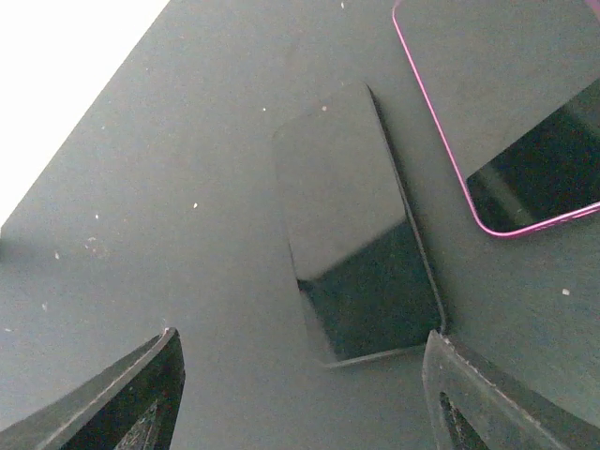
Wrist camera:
To extend this photo's scene beyond the magenta phone at [507, 70], continuing away from the gripper, should I add canvas on the left or right edge?
Answer:
Right.
If an object at the centre and the pale pink soft-rimmed case at [577, 213] were listed from right to left, would the pale pink soft-rimmed case at [577, 213] be listed after or before the centre object?
Answer:
Before.
